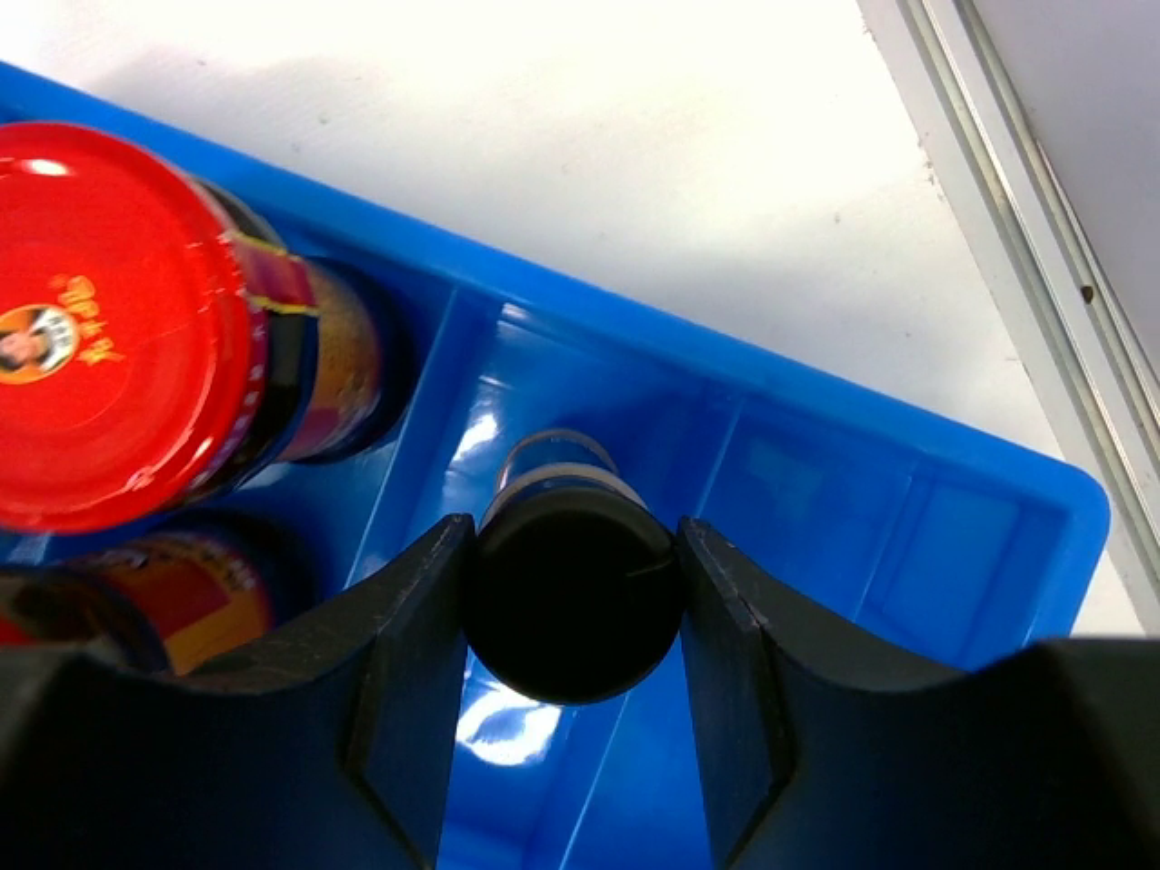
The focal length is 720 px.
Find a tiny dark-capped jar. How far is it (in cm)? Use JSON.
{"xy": [570, 608], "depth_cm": 12.2}
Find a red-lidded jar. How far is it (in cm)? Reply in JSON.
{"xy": [120, 325], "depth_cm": 11.1}
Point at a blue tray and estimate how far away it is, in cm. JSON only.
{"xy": [870, 435], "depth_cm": 17.3}
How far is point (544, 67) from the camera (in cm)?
24.6
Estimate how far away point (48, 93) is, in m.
0.16
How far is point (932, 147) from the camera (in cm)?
25.5
